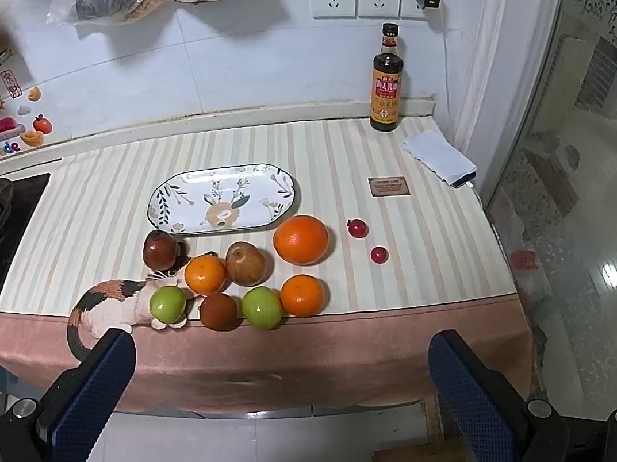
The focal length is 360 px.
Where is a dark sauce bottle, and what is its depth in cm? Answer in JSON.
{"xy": [386, 64], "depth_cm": 63.8}
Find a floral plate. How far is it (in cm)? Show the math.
Pixel: (223, 199)
Endpoints: (148, 206), (294, 192)
Size in pixels = sqrt((294 - 148)**2 + (206 - 192)**2) = 147 px
Actual size ~ 28.0 cm
Distance from the camera = focal length * actual size / size in pixels = 360 * 28.0 / 147 = 68.6 cm
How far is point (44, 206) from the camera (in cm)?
72.9
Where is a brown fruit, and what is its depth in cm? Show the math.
Pixel: (246, 264)
Endpoints: (225, 264), (266, 264)
Size in pixels = 266 - 225 = 41 px
Actual size ~ 6.1 cm
Distance from the camera = focal length * actual size / size in pixels = 360 * 6.1 / 41 = 53.6 cm
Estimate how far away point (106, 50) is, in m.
0.635
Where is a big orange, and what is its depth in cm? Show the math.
Pixel: (300, 241)
Endpoints: (273, 240), (328, 240)
Size in pixels = 328 - 273 = 55 px
Actual size ~ 8.5 cm
Distance from the camera = focal length * actual size / size in pixels = 360 * 8.5 / 55 = 55.6 cm
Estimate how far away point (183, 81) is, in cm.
72.5
